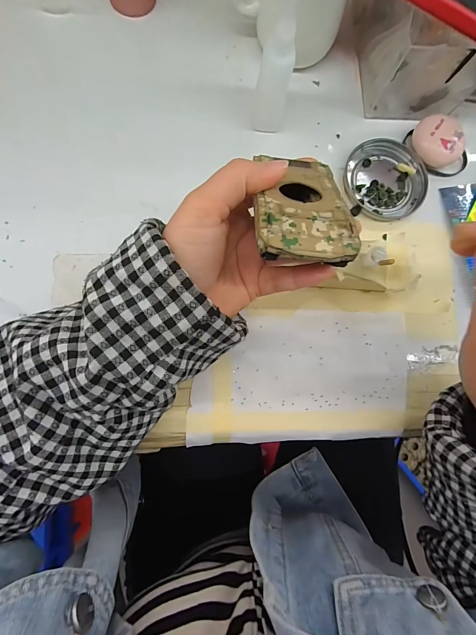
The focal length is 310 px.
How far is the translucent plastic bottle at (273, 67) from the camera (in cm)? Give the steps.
Edge pixels: (287, 16), (264, 132)
Real span ≈ 9.9 cm
Span in the image = √((287 − 264)² + (132 − 16)²) = 118 px
Depth = focal length × real span ÷ span in the image = 310 × 9.9 ÷ 118 = 26.0 cm
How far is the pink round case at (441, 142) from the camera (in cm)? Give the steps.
Edge pixels: (438, 114), (438, 170)
Real span ≈ 5.3 cm
Span in the image = 170 − 114 = 56 px
Depth = focal length × real span ÷ span in the image = 310 × 5.3 ÷ 56 = 29.3 cm
